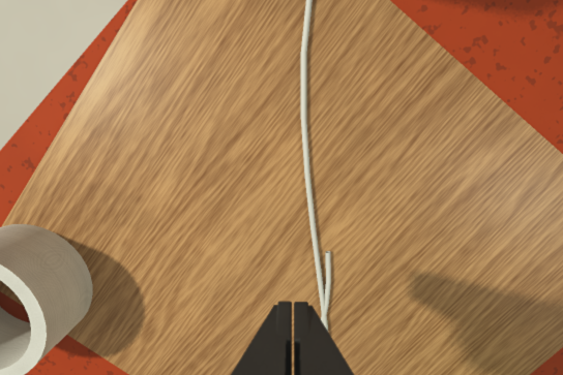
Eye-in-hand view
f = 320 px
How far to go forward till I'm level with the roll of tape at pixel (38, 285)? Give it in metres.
Looks like 0.051 m.

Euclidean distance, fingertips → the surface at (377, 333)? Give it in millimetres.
I'd put it at 137 mm.

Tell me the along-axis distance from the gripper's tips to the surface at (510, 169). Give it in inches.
About 3.6 in, forward only.

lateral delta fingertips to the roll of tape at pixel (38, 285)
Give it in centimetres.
Just about 16.1 cm left.

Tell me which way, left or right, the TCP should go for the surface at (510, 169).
From what I can see, right.

